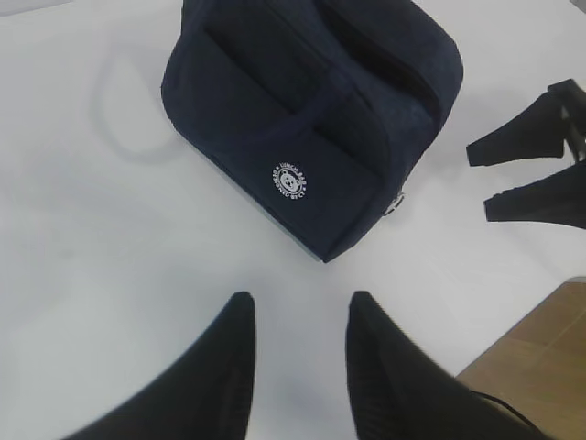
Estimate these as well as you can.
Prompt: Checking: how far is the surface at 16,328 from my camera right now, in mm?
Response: 341

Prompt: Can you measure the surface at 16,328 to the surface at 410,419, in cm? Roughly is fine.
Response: 36

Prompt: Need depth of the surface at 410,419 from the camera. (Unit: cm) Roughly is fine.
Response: 7

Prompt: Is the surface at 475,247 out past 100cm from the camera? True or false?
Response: False.

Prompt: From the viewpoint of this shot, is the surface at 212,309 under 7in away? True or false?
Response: False.

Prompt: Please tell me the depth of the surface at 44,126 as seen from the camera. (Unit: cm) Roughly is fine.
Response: 44

